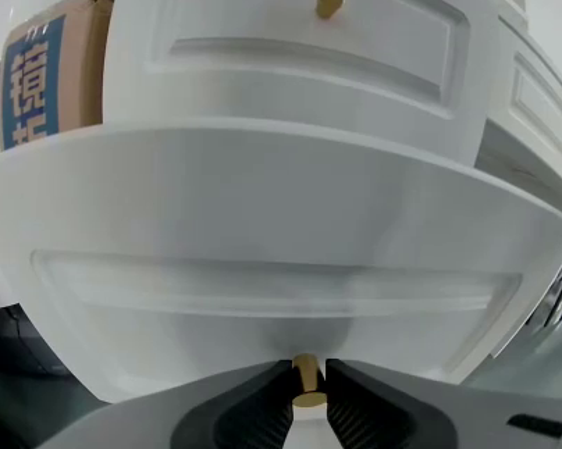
Question: Distance from camera: which is greater, the spot at (358, 373) or the spot at (415, 288)?
Answer: spot at (415, 288)

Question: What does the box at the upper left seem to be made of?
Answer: Cardboard

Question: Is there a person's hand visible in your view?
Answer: No, there is no hand in view.

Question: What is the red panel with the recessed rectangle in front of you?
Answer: It's white, not red; it looks like a drawer or cabinet front.

Question: What is the depth value of the spot at (312, 399) (cm)? Roughly is fine. Number only.
Answer: 8

Question: At what distance from the camera does the brass knob near (306, 378) appear (cm)? Roughly is fine. Number only.
Answer: 9

